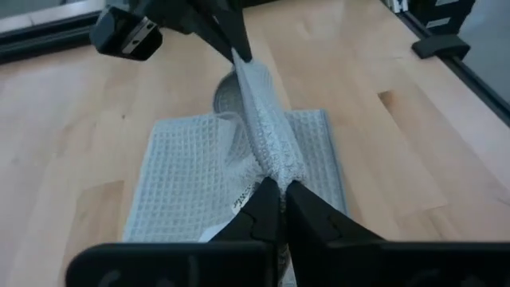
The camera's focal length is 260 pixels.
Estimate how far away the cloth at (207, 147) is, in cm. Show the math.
Actual span ≈ 19.5 cm
Edge pixels: (143, 159), (328, 126)
Span in pixels = sqrt((328 - 143)^2 + (159 - 126)^2) = 188 px
Distance from the camera = focal length * actual span / span in pixels = 260 * 19.5 / 188 = 27.0 cm
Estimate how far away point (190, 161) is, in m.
0.262
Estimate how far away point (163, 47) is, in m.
0.389
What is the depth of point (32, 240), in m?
0.236
